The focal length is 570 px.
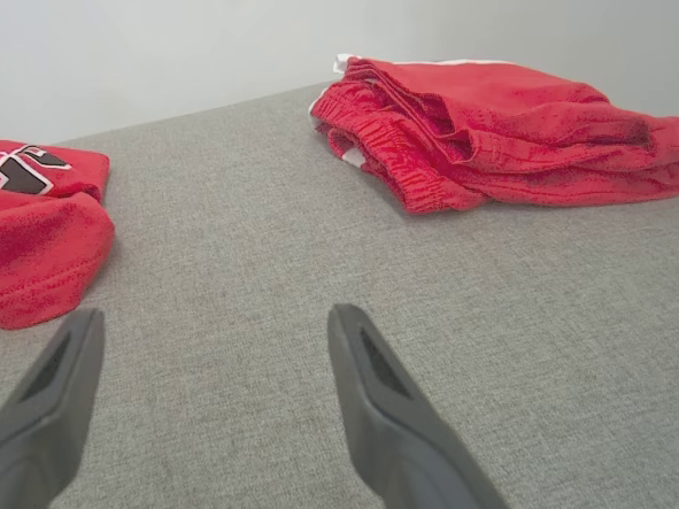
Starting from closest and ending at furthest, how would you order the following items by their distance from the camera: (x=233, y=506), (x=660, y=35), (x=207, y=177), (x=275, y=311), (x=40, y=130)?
(x=233, y=506) → (x=275, y=311) → (x=207, y=177) → (x=40, y=130) → (x=660, y=35)

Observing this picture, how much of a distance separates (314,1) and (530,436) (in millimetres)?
532

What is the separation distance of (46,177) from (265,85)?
0.382 m

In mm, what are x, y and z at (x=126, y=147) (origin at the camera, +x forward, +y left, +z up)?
(396, 155, 80)

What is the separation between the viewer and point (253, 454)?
0.184m

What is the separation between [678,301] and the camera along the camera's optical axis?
0.809 feet

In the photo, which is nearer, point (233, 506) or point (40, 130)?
point (233, 506)

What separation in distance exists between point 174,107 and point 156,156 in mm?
259

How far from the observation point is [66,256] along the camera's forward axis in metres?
0.237

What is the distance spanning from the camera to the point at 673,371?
0.715ft

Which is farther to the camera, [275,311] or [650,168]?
[650,168]

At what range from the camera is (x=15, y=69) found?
1.751 feet

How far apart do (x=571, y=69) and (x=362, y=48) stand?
10.52 inches

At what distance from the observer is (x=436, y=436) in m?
0.080

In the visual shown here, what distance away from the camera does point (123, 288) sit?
24.9 centimetres

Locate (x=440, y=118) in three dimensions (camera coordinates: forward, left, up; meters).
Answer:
(0.303, -0.050, 0.068)

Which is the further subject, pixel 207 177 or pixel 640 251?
pixel 207 177

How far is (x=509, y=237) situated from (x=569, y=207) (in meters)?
0.042

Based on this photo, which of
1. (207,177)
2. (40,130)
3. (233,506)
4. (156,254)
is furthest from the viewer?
(40,130)

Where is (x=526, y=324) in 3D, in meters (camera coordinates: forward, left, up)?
(0.233, -0.073, -0.028)

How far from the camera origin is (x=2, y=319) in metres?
0.223

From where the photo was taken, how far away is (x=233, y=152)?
1.201ft

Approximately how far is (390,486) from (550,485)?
0.124 meters
